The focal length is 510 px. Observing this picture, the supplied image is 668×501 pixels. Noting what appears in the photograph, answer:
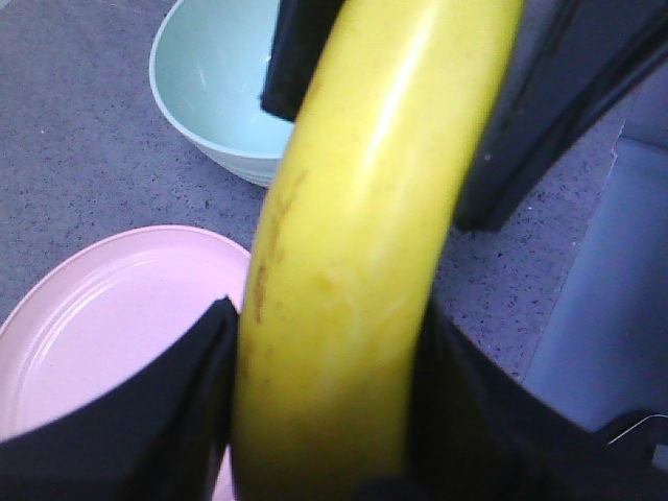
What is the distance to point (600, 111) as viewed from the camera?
0.275 ft

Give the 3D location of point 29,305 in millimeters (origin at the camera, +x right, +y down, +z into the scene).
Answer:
(-199, 51, 336)

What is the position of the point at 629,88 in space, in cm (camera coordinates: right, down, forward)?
(4.7, -2.2, 8.3)

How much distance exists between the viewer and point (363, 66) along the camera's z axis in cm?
9.0

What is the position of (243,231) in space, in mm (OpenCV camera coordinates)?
(-65, 3, 363)

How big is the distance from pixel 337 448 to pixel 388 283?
0.104 ft

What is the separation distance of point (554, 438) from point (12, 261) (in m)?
0.422

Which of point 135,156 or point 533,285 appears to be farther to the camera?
point 135,156

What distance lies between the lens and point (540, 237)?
1.041ft

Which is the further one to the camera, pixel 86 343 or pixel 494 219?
pixel 86 343

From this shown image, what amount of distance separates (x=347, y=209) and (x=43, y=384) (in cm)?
31.9

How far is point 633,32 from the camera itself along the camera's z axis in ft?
0.250

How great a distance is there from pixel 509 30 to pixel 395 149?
0.095ft

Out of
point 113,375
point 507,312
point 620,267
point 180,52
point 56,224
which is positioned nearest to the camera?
point 507,312

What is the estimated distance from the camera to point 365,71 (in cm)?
9.0

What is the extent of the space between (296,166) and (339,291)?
0.080 feet

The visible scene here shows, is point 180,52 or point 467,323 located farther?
point 180,52

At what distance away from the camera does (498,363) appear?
0.934 feet

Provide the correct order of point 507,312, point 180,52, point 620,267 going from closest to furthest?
1. point 507,312
2. point 180,52
3. point 620,267

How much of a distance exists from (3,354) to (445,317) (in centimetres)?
32.7

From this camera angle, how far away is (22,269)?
1.261 feet

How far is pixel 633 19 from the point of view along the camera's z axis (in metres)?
0.075

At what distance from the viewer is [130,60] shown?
1.596 ft
